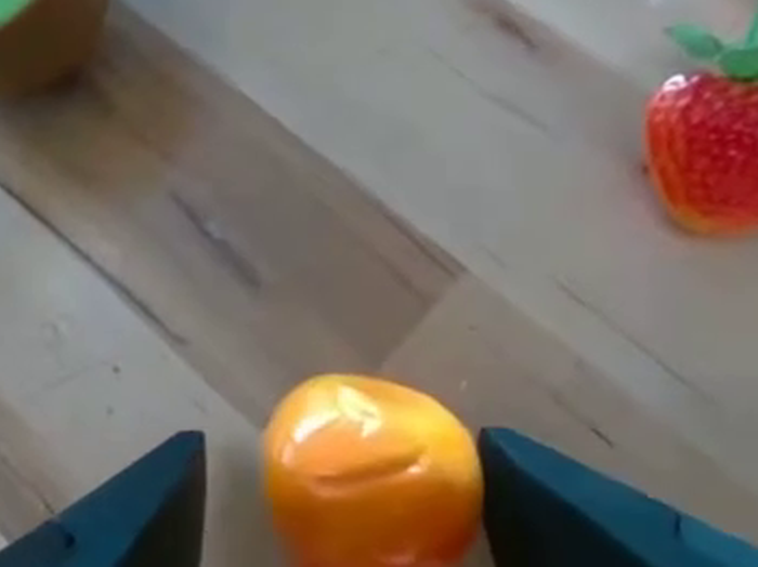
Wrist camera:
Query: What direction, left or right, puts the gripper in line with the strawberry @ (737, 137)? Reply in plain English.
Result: Hmm, right.
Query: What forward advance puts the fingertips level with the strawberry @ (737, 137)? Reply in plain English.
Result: 1.0cm in the pointing direction.
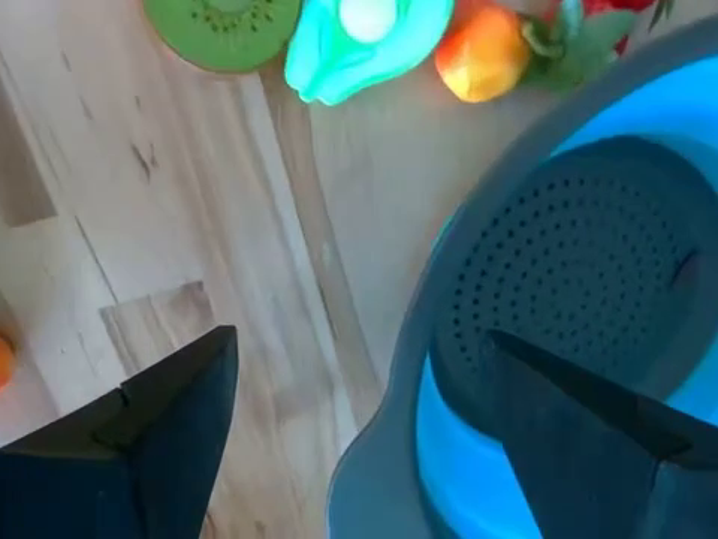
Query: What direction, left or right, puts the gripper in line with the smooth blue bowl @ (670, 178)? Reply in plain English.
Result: Hmm, right.
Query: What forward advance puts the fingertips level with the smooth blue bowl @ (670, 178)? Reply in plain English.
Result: 9.9cm in the pointing direction.
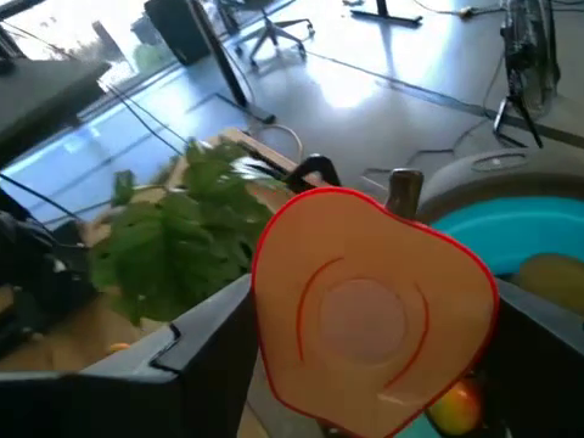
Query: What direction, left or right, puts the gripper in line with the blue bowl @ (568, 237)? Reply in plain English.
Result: Hmm, right.
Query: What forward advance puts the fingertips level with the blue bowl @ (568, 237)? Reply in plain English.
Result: 12.4cm in the pointing direction.
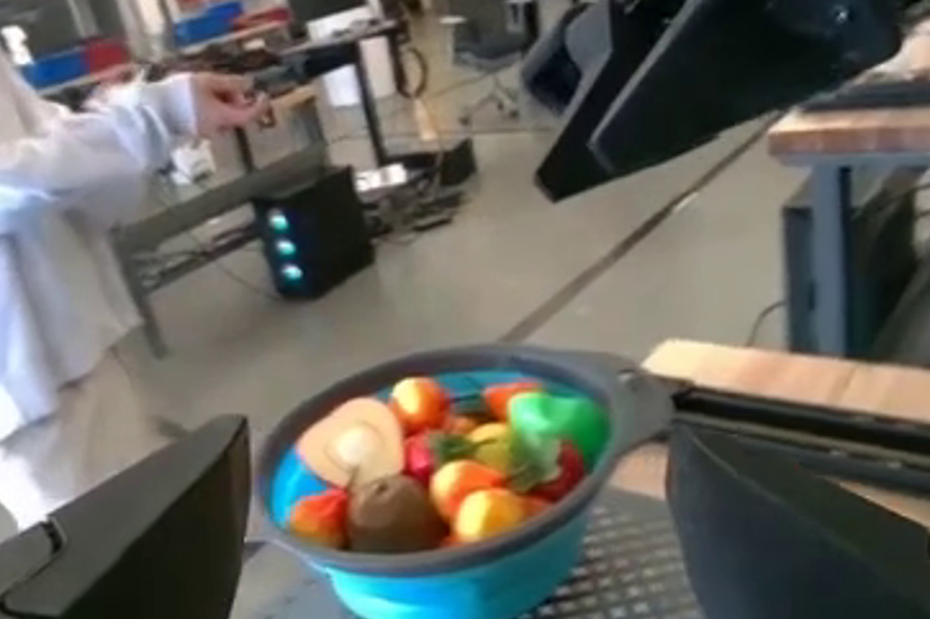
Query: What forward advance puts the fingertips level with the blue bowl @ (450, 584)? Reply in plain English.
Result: 21.3cm in the pointing direction.
